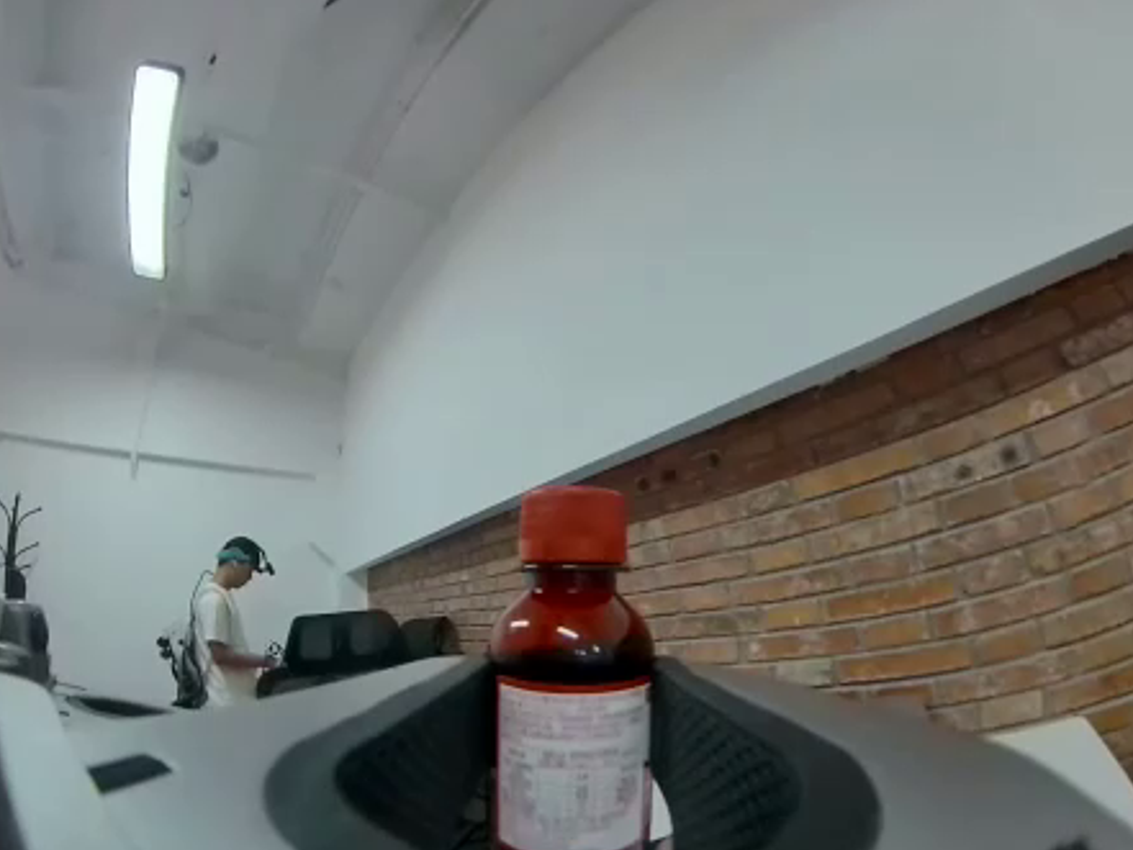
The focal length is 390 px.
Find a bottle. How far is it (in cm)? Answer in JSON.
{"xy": [571, 656], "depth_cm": 9.7}
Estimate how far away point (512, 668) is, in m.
0.099
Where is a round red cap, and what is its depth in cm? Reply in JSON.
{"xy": [566, 527], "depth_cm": 10.8}
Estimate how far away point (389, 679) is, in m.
0.084
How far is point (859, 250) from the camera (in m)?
0.512
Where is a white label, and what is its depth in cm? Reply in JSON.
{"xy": [571, 751], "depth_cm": 8.9}
